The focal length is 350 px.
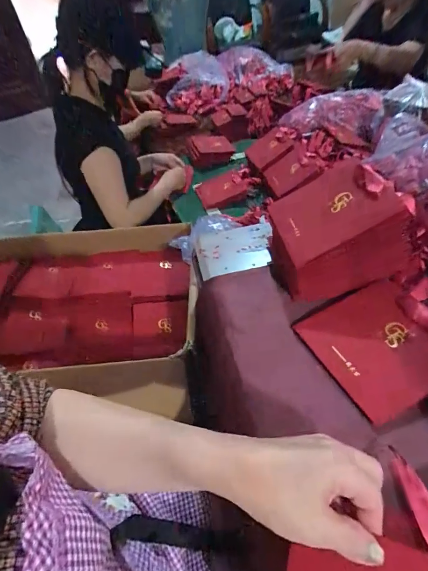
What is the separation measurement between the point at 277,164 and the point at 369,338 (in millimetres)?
862

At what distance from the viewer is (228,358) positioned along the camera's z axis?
1.473 ft

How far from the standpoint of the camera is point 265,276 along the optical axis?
0.494 m

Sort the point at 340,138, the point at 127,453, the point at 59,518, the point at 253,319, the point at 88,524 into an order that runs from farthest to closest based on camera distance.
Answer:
1. the point at 340,138
2. the point at 253,319
3. the point at 127,453
4. the point at 88,524
5. the point at 59,518

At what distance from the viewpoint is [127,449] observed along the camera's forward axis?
0.274m

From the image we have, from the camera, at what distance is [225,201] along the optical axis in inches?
45.04

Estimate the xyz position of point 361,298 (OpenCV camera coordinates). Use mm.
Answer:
(182, 16, 430)

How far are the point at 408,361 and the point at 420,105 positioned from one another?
0.992m

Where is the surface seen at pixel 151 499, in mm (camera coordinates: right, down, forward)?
(-78, 268, 436)

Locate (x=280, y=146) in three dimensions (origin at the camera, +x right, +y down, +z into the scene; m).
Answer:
(0.229, -0.481, 1.203)

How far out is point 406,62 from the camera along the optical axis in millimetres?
1799

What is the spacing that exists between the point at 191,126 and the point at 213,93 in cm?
22.2

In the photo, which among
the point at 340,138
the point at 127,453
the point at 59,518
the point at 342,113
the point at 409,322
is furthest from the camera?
the point at 342,113

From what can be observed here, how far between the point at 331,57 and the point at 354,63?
0.177m

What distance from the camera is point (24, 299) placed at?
29.50 inches

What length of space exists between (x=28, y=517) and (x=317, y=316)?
0.349 m

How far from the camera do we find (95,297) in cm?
76.9

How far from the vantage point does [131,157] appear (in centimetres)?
116.3

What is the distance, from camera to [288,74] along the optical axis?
160.3cm

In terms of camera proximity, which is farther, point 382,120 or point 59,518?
point 382,120

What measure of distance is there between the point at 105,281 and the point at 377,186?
2.142ft

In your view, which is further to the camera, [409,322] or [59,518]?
[409,322]

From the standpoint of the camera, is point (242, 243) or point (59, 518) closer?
point (59, 518)
